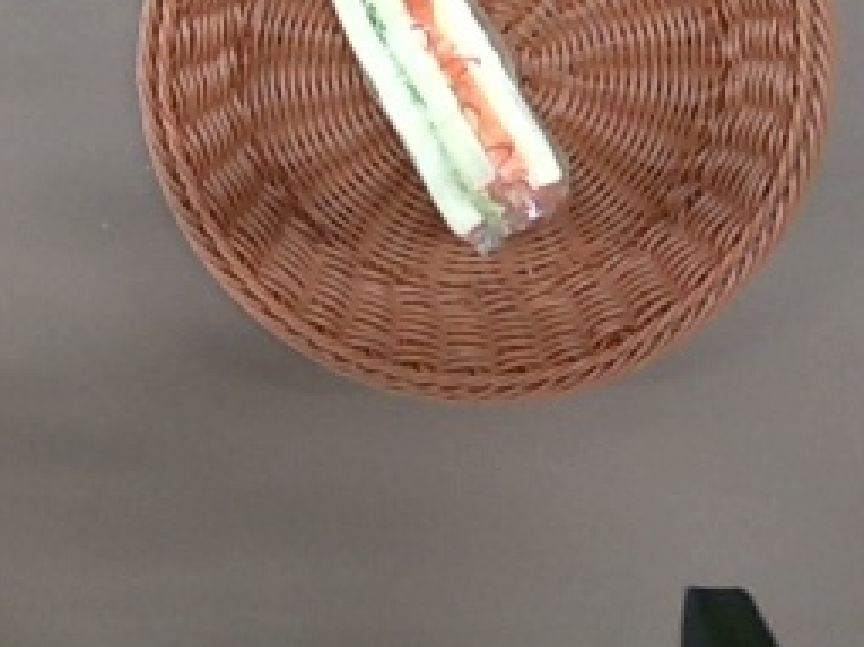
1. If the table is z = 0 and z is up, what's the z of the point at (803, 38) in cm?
~6.0 centimetres
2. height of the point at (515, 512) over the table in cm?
~0.0 centimetres
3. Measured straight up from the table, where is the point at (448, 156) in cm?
~11.4 centimetres
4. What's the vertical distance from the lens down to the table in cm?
~61.0 centimetres
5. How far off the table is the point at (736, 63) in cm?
~2.5 centimetres
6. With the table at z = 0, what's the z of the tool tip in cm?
~46.1 centimetres
